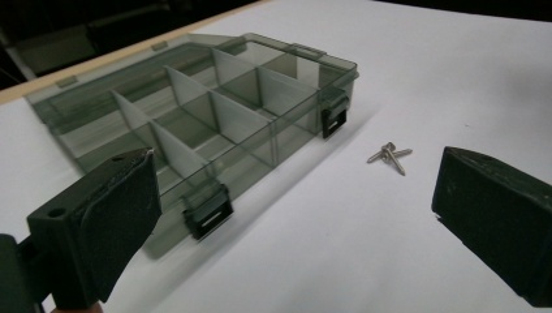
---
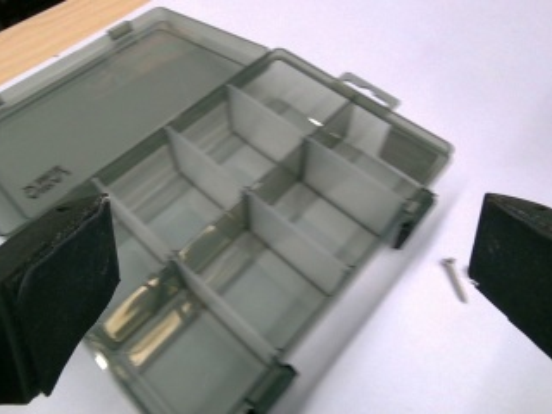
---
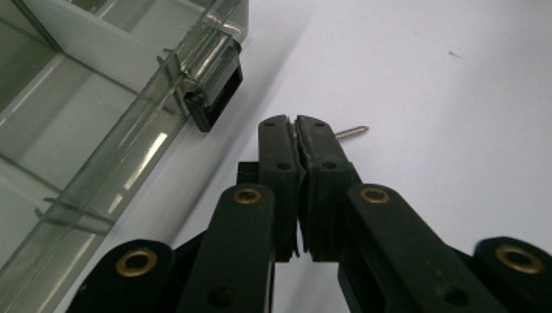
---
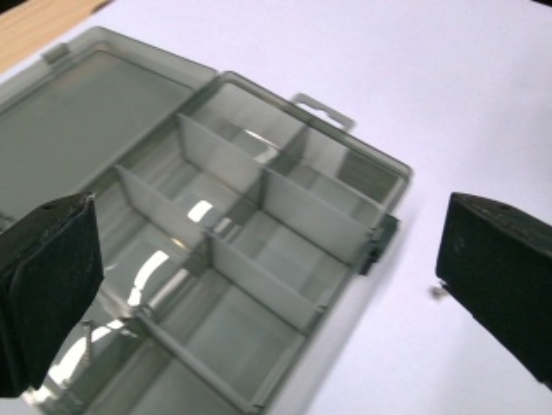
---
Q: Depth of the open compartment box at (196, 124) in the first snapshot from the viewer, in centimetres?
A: 21.5
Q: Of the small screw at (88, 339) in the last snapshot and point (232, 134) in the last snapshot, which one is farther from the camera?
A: point (232, 134) in the last snapshot
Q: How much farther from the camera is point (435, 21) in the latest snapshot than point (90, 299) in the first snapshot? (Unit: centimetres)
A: 30.7
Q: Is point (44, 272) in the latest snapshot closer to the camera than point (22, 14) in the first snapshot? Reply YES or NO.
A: YES
